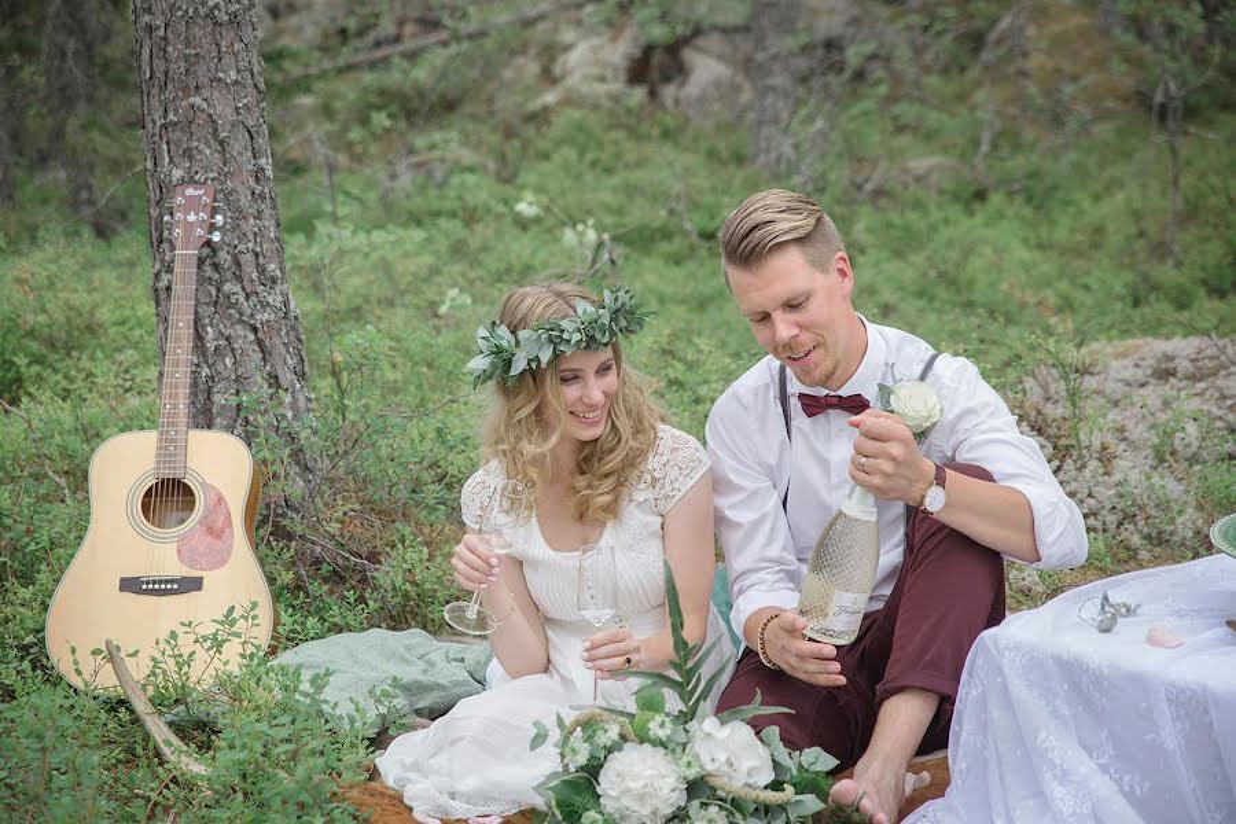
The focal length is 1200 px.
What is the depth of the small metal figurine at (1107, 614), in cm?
247.5
